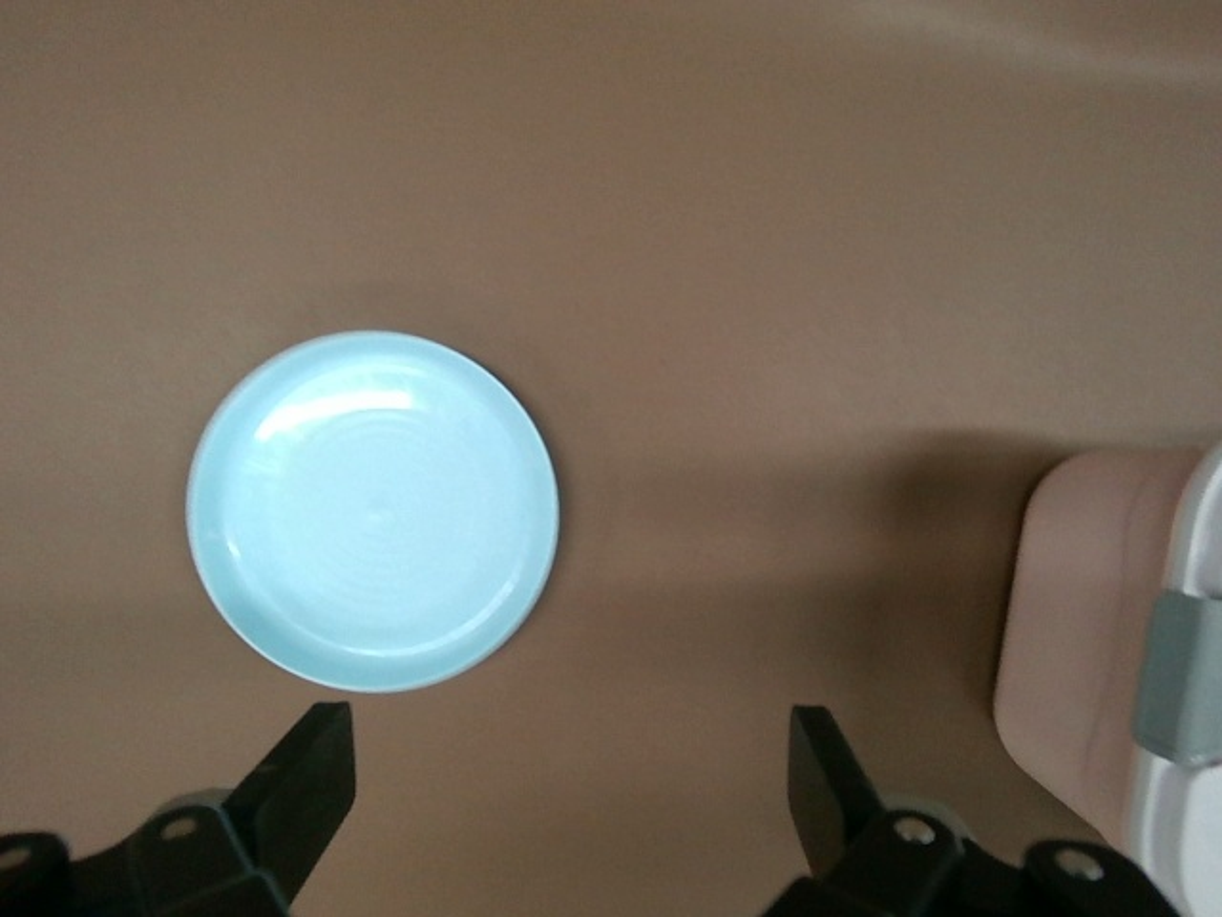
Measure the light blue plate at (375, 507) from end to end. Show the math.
True span ≈ 18.6 cm
Opposite edges: (188, 511), (556, 511)
Span in pixels = 556 - 188 = 368 px
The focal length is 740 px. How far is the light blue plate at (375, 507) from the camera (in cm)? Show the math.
Distance = focal length × true span / span in pixels = 740 × 18.6 / 368 = 37.4 cm
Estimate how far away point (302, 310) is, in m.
0.388
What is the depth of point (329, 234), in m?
0.388
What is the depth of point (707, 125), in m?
0.408
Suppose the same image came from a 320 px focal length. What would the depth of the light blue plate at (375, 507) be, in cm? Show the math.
Distance = focal length × true span / span in pixels = 320 × 18.6 / 368 = 16.2 cm
